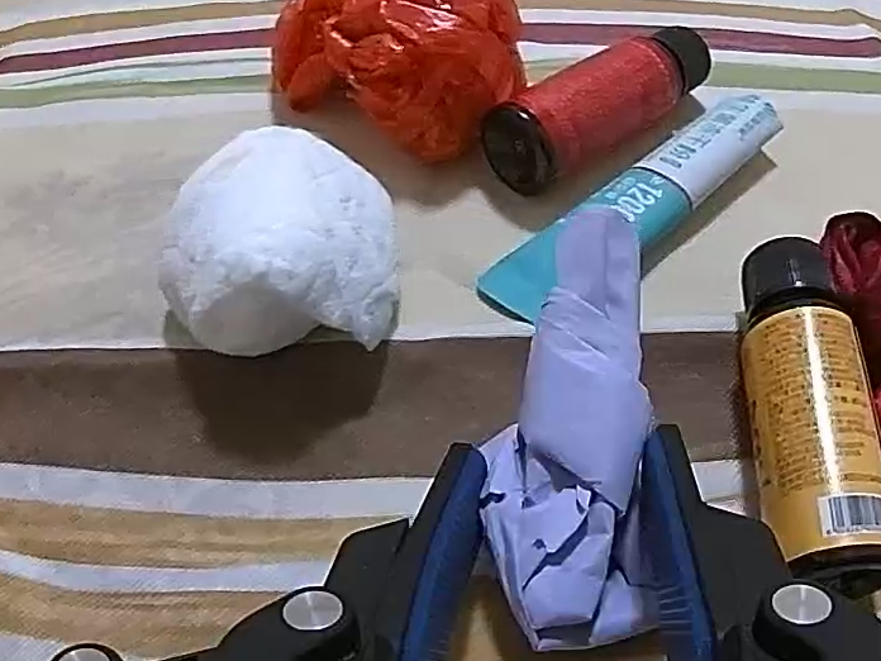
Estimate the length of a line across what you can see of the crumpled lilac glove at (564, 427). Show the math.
Physical size ≈ 2.2 cm
Opposite edges: (510, 428), (651, 427)
Size in pixels = √((651 - 510)² + (428 - 427)²) = 141 px
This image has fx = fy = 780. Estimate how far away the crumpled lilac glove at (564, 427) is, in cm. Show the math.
Distance = focal length · physical size / size in pixels = 780 · 2.2 / 141 = 12.2 cm
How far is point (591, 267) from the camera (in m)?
0.13
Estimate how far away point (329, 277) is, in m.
0.13
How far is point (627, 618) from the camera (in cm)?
10.5
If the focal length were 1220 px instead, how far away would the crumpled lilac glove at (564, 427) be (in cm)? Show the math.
Distance = focal length · physical size / size in pixels = 1220 · 2.2 / 141 = 19.0 cm
